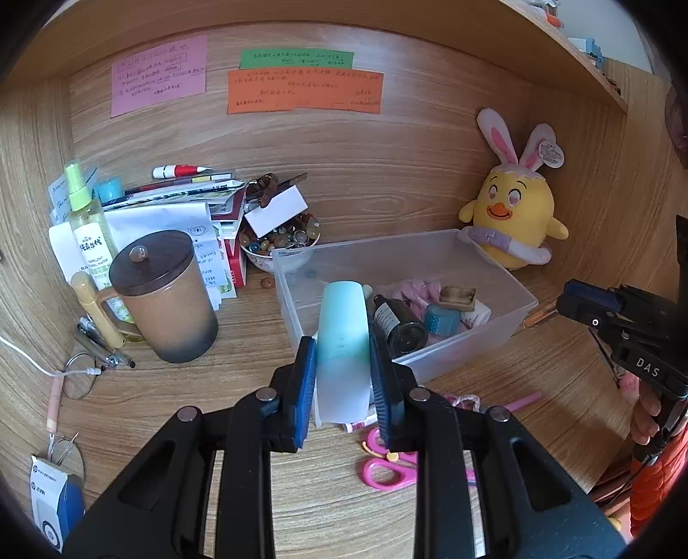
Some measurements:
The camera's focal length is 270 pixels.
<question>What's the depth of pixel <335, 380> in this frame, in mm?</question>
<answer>107 millimetres.</answer>
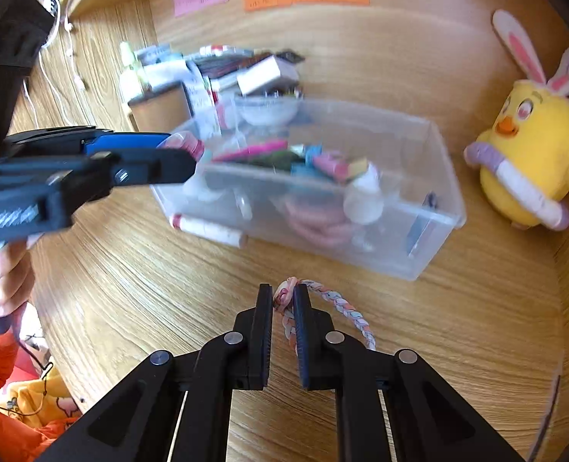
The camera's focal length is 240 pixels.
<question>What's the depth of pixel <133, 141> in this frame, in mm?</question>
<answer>116 millimetres.</answer>
